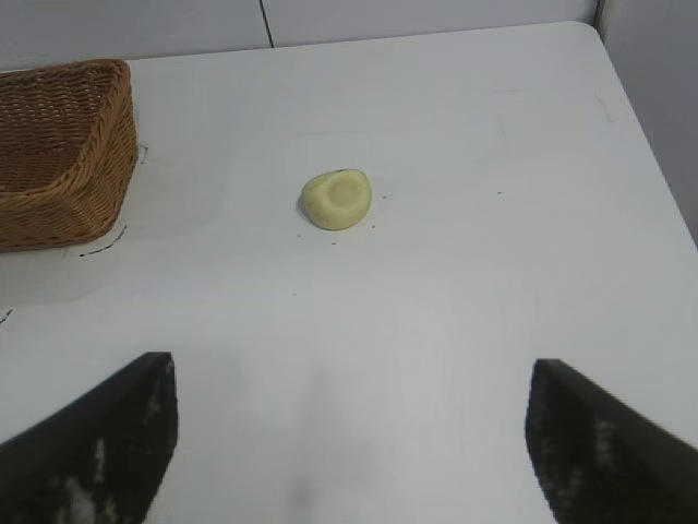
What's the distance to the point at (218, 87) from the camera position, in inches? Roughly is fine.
That's 26 inches.
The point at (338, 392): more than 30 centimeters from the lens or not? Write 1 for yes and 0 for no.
1
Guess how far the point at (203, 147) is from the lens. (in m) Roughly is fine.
Depth: 0.58 meters.
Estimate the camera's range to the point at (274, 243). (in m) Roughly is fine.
Around 0.49 meters.
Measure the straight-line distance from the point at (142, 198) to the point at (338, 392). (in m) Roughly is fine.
They're about 0.29 meters apart.
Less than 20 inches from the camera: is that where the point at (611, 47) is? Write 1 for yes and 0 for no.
0
